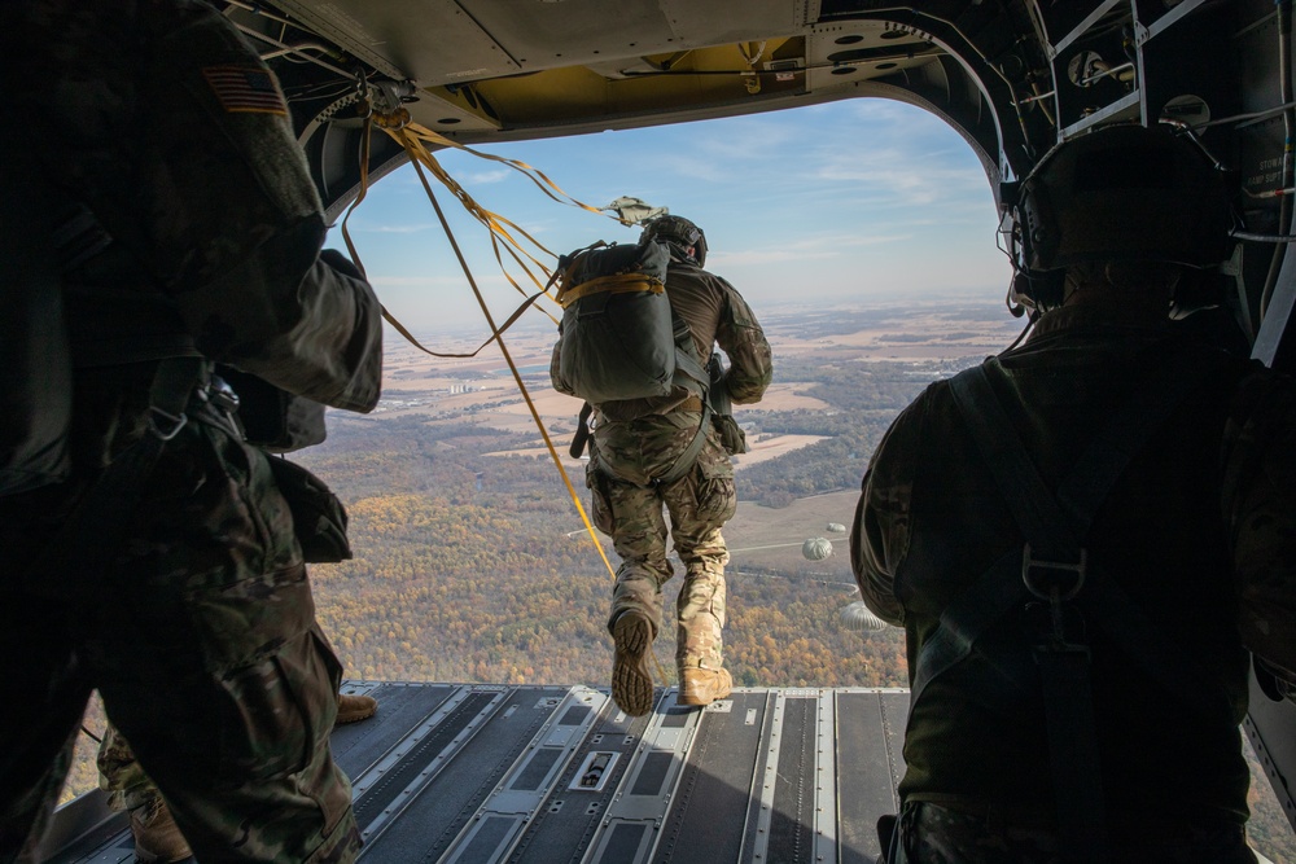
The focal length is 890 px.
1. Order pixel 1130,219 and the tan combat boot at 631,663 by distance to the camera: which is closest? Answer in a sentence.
It's pixel 1130,219.
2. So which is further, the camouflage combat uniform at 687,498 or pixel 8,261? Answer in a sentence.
The camouflage combat uniform at 687,498 is further.
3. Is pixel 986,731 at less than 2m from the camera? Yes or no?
yes
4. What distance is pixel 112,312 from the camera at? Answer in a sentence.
It's 1.29m away.
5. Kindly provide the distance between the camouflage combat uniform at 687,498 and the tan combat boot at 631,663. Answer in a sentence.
That's roughly 0.59m.
